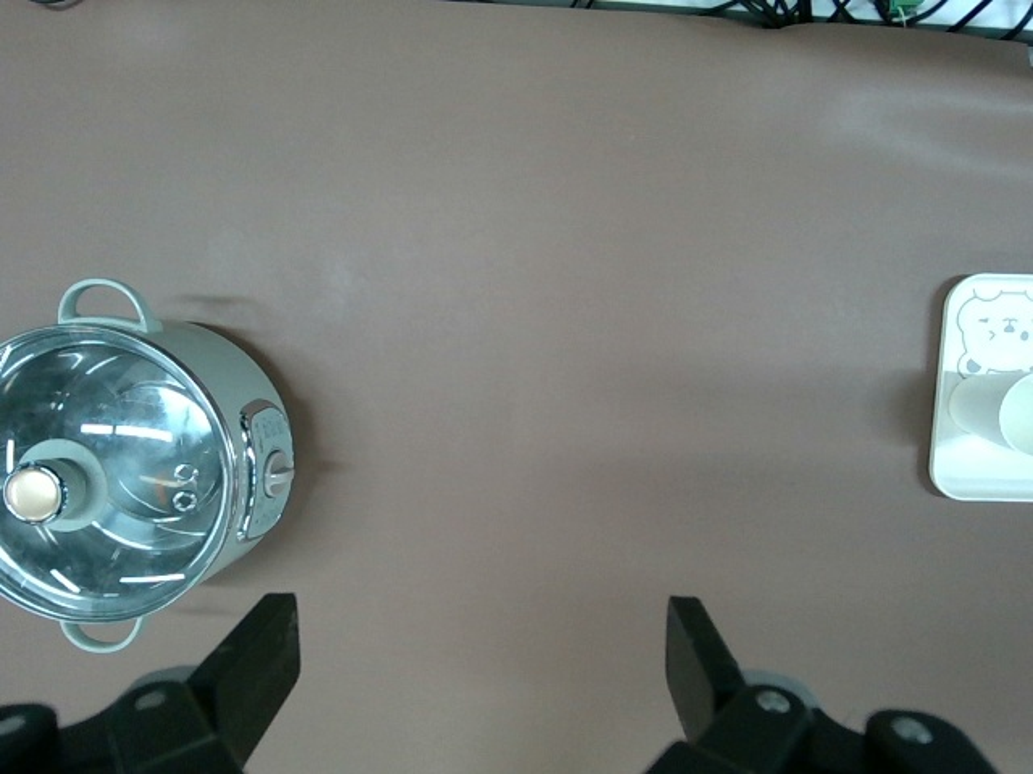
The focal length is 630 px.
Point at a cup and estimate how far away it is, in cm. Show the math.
Location: (991, 403)
Edges: (991, 374), (991, 441)
Span in the image = 441 - 374 = 67 px
True span ≈ 6.3 cm
Distance = focal length * true span / span in the image = 630 * 6.3 / 67 = 59.2 cm
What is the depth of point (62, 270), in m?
0.610
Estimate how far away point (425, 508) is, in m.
0.628
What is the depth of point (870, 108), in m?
0.588
